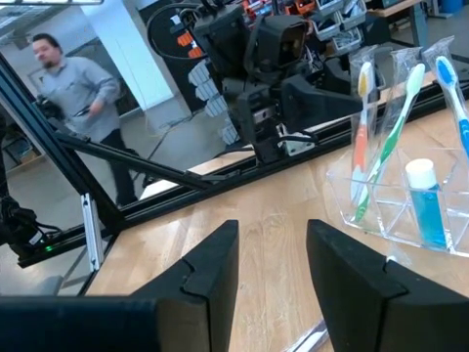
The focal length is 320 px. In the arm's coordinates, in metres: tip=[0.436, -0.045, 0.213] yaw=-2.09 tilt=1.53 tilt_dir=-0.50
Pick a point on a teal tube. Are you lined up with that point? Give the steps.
Teal tube: at (426, 210)
Where the gripper would land if it went straight down: below the picture
Offset right in the picture ~ 0.115 m
Offset up in the picture ~ 0.167 m
Picture right, in the arm's axes = (cos(yaw), sin(yaw)) = (cos(-2.09), sin(-2.09)) = (-0.496, -0.868)
Picture up, in the arm's axes = (-sin(yaw), cos(yaw)) = (0.868, -0.496)
Move = offset right * picture right + offset up * picture up = 0.115 * (-0.496, -0.868) + 0.167 * (0.868, -0.496) = (0.088, -0.183) m
Target = tip + move = (0.436, -0.045) + (0.088, -0.183) = (0.524, -0.228) m
Distance to move = sqrt(0.088**2 + (-0.183)**2) = 0.203 m
Lined up (within 0.02 m)? 0.203 >= 0.02, so no
